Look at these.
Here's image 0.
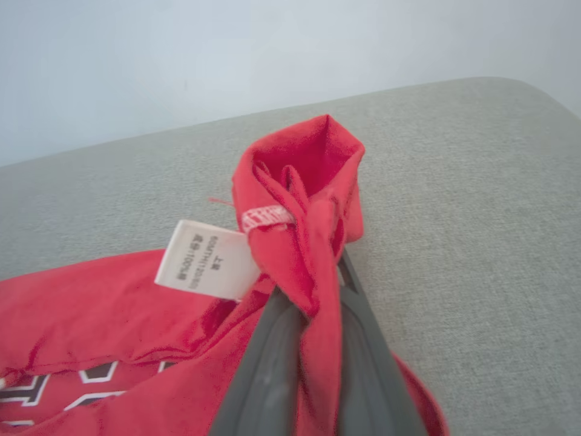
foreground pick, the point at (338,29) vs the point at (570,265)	point at (570,265)
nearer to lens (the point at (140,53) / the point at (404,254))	point at (404,254)
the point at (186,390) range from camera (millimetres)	150
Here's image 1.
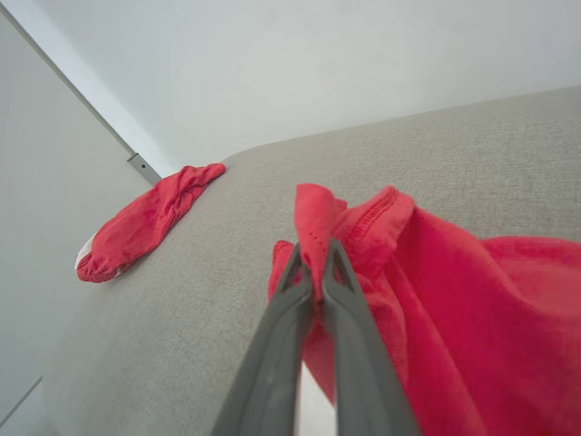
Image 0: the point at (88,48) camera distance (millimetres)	471
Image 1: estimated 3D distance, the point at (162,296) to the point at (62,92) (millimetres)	953
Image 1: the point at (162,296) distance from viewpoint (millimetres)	325
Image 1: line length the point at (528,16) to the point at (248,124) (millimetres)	594
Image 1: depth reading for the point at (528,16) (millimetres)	330
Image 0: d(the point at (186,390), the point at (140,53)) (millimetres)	497
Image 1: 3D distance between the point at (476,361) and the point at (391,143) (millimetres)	243
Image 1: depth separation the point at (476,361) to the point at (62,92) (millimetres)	835
